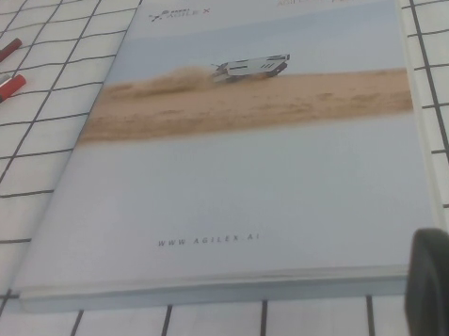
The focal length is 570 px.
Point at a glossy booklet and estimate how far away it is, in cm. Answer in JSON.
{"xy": [252, 174], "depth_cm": 32.3}
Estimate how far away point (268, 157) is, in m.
0.33
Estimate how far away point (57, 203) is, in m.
0.35
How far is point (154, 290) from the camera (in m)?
0.28
